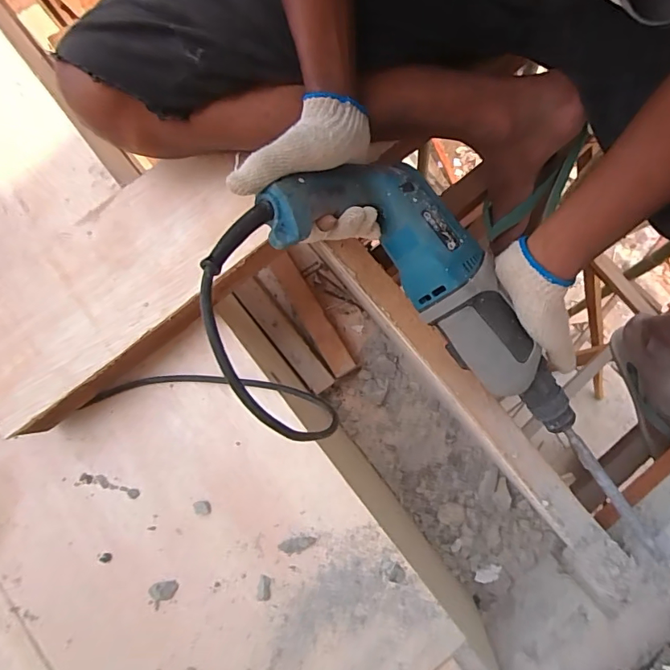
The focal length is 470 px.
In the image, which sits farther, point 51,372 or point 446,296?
point 51,372

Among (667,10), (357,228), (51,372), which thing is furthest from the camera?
(51,372)

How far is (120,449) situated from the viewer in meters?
0.567

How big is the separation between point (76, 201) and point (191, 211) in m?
0.188

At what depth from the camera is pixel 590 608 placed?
1.727 ft

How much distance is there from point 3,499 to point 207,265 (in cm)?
41.1

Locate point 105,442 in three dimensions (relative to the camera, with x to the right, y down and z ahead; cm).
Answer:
(-25.2, 11.6, 56.8)

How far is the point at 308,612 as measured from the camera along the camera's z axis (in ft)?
1.723

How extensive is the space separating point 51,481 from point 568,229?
0.600m

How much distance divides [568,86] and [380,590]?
22.18 inches

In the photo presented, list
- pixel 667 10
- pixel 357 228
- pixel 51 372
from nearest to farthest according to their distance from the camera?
1. pixel 667 10
2. pixel 357 228
3. pixel 51 372

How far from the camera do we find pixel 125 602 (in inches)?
21.52

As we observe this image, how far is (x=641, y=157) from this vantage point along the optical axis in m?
0.349

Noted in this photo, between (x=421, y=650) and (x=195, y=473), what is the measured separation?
11.79 inches

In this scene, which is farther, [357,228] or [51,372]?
[51,372]

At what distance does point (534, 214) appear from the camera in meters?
0.581

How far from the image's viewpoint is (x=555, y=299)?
0.439 m

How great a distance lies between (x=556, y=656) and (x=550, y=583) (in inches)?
4.76

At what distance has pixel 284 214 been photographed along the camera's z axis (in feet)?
1.266

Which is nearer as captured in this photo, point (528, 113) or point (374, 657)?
point (528, 113)

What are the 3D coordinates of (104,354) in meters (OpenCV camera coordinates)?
(-0.231, 0.016, 0.510)

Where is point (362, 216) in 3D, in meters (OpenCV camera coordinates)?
(0.027, -0.111, 0.429)

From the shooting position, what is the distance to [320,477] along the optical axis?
538 millimetres
